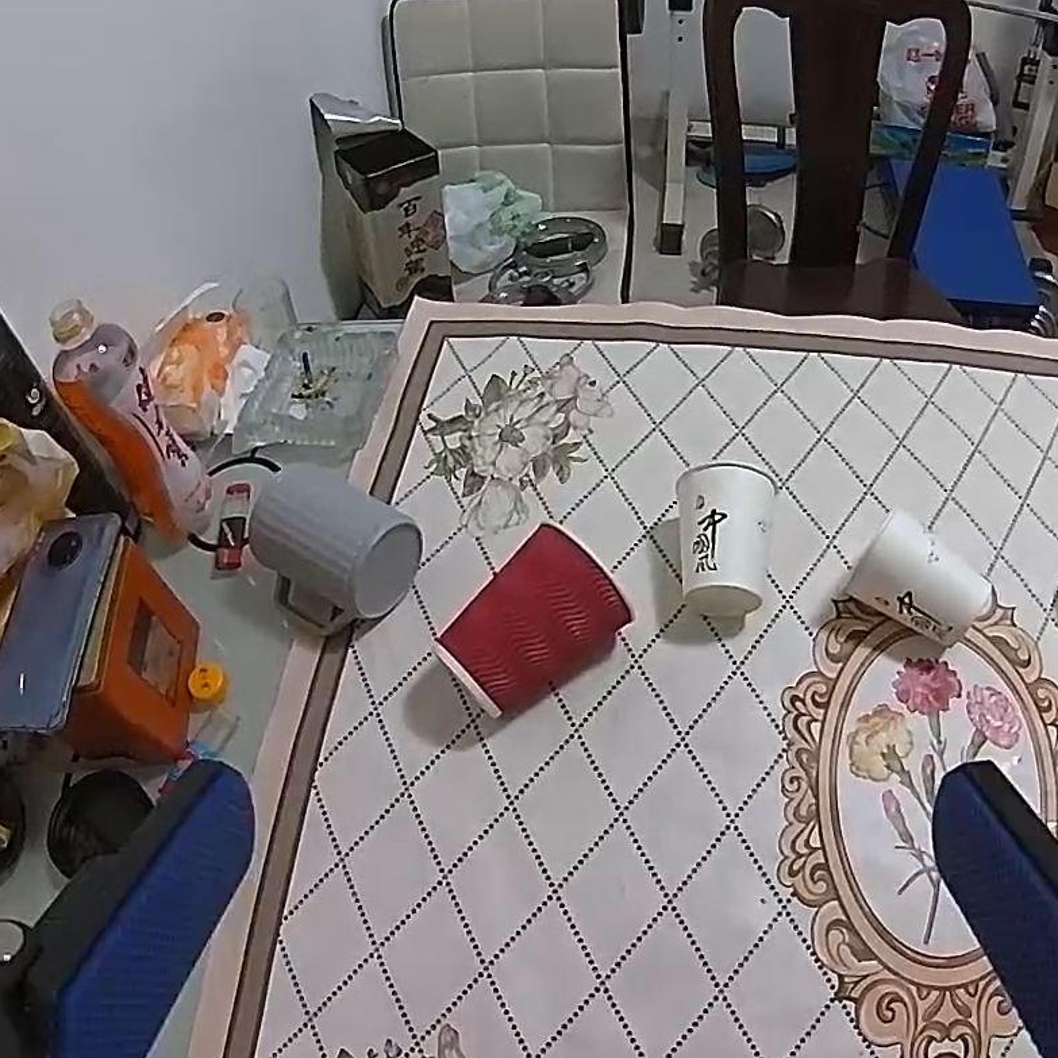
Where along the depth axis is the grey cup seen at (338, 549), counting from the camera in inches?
20.5 in
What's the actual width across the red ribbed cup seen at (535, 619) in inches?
4.4 in
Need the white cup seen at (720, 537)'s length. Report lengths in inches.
4.2 in
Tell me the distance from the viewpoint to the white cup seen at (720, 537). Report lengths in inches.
20.8 in
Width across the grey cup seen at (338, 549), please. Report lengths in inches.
4.9 in
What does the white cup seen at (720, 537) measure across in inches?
2.4 in
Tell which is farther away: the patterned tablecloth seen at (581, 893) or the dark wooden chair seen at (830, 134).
the dark wooden chair
